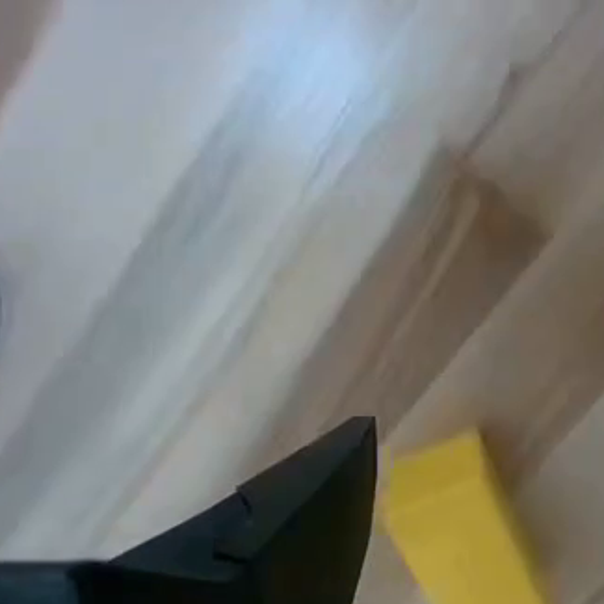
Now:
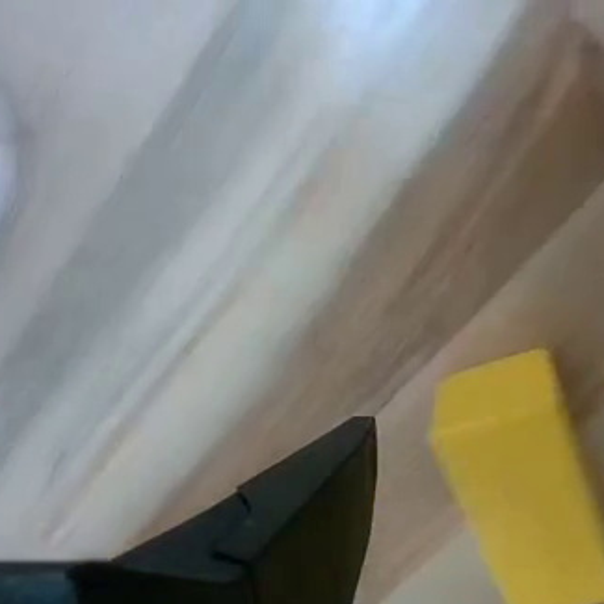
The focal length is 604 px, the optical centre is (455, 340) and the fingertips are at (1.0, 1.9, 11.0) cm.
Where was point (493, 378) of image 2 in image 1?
[432, 458]
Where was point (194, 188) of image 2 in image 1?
[163, 313]
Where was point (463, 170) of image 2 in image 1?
[391, 291]
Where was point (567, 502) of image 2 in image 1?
[500, 568]
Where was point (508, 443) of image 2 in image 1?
[446, 520]
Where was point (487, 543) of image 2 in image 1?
out of view
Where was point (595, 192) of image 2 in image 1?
[500, 301]
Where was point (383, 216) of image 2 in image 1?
[327, 332]
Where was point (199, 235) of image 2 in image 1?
[166, 358]
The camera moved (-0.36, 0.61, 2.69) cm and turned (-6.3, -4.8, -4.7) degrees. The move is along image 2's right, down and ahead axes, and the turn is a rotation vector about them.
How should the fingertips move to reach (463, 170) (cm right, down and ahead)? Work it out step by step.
Same point in image 1: (391, 291)
Lens distortion: small
Corrected for the turn = (391, 291) rotated by (6.3, 4.8, 4.7) degrees = (448, 221)
Parallax in y = 221 - 170 = 51 px
Pixels from centre = 221 - 340 = -119 px
Depth = (focal length · move down - pixels from centre · move ahead) / parallax = (604 · 0.61 - (-119) · 2.69) / 51 = (368.44 - (-320.11)) / 51 = 688.55 / 51 = 13.5 cm
Right of the camera = (x - centre x) · depth / focal length = (463 - 455) · 13.5 / 604 = 0.2 cm
Down from the camera = (y - centre y) · depth / focal length = (170 - 340) · 13.5 / 604 = -3.8 cm
Offset = (right, down, depth) - fingertips = (0.2, -3.8, 13.5) - (1.0, 1.9, 11.0) = (-0.8, -5.7, 2.5) cm
Between the fingers? no
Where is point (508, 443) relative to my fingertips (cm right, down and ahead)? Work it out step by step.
Same point in image 1: (446, 520)
Lens distortion: small
Corrected for the turn = (446, 520) rotated by (6.3, 4.8, 4.7) degrees = (485, 451)
Parallax in x = 485 - 508 = -23 px
Pixels from centre = 485 - 455 = 30 px
Depth = (focal length · move right - pixels from centre · move ahead) / parallax = (604 · (-0.36) - 30 · 2.69) / (-23) = (-217.44 - 80.7) / (-23) = -298.14 / (-23) = 13.0 cm
Right of the camera = (x - centre x) · depth / focal length = (508 - 455) · 13.0 / 604 = 1.1 cm
Down from the camera = (y - centre y) · depth / focal length = (443 - 340) · 13.0 / 604 = 2.2 cm
Offset = (right, down, depth) - fingertips = (1.1, 2.2, 13.0) - (1.0, 1.9, 11.0) = (0.1, 0.3, 2.0) cm
Between the fingers? no
